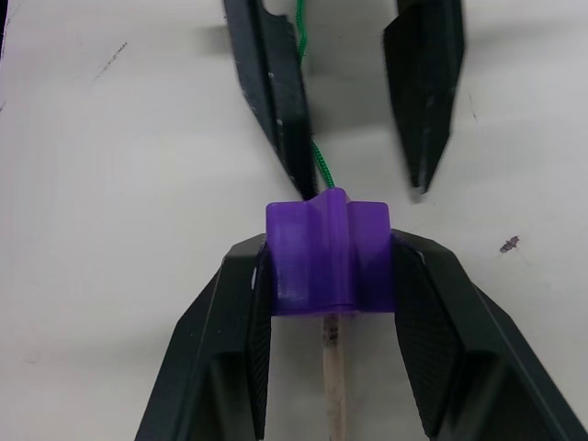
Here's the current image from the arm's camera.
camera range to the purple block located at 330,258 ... 8 cm.
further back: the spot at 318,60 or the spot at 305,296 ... The spot at 318,60.
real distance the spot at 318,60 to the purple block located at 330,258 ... 9 cm.
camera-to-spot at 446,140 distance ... 10 cm.
